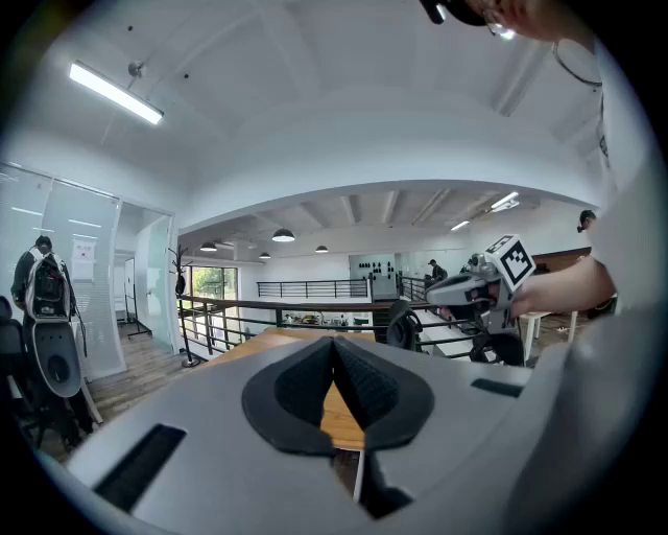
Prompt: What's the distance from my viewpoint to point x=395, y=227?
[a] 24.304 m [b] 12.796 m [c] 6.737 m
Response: [c]

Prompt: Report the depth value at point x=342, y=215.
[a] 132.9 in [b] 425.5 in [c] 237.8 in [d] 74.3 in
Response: [c]

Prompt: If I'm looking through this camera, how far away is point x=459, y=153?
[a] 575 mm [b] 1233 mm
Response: [b]

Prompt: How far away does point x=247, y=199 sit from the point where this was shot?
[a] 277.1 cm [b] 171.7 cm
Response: [b]

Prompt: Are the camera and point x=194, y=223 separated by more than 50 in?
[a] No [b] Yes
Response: [b]

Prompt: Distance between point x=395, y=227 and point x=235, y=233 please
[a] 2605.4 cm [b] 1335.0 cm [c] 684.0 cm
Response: [c]

